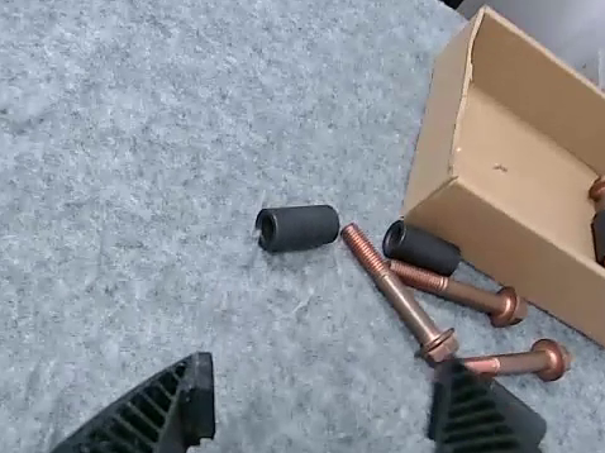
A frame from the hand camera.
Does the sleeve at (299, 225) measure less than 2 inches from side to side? Yes
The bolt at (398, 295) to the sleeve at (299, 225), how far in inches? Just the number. 2.2
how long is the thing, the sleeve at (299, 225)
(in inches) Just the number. 1.5
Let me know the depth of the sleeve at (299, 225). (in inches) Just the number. 10.2
